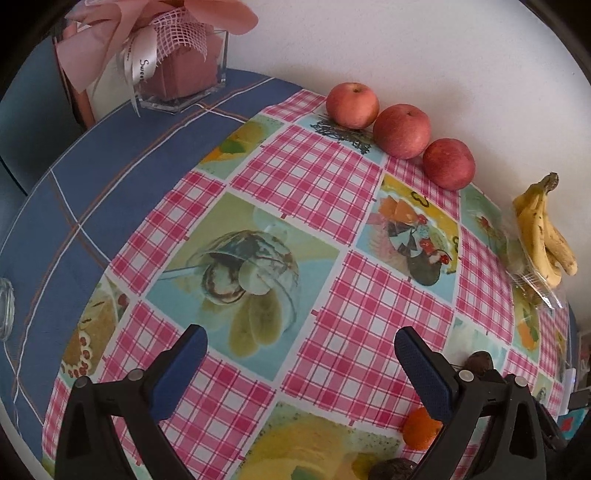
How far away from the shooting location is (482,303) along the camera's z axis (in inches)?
7.38

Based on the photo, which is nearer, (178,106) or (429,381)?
(429,381)

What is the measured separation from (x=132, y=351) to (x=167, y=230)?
0.103 m

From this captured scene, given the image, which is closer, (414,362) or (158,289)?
(414,362)

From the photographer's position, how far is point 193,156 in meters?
0.204

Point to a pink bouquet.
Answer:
(177, 62)

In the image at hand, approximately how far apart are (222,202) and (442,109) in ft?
1.098

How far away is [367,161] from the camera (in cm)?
23.7

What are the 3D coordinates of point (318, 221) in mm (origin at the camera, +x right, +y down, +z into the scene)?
(16, -33, 191)

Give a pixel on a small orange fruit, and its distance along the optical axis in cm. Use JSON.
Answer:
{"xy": [421, 428], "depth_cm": 11.3}

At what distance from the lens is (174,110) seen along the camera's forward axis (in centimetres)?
23.1

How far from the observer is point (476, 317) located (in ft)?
0.590

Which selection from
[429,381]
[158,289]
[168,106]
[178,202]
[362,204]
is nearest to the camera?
[429,381]

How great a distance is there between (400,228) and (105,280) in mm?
273

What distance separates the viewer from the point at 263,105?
260 millimetres

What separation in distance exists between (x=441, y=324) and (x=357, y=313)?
0.087m

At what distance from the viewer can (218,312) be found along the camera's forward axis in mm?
150

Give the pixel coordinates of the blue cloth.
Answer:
[92, 177]

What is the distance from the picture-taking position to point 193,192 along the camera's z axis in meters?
0.186

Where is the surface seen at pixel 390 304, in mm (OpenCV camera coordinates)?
(75, 36, 174)
